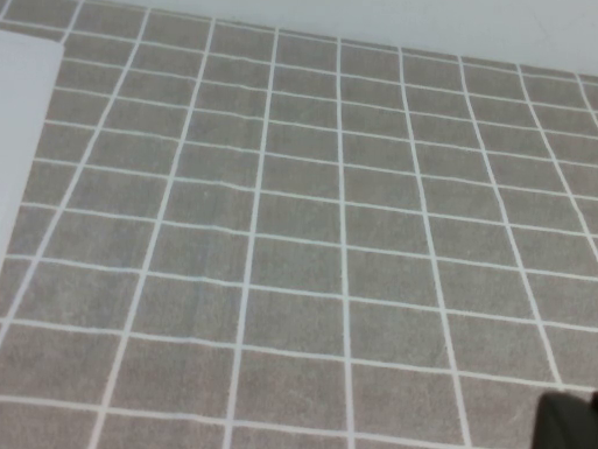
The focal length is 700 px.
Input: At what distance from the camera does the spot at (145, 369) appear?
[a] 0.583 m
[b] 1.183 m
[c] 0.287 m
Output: [c] 0.287 m
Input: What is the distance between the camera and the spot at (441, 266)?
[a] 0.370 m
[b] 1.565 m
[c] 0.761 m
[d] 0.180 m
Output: [a] 0.370 m
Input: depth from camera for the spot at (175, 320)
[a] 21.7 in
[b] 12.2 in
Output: [b] 12.2 in
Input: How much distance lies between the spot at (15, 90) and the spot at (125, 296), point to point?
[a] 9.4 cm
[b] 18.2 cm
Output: [b] 18.2 cm
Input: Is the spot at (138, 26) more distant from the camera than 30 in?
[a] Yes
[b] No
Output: [b] No
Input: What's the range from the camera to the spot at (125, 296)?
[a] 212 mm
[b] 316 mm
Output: [b] 316 mm
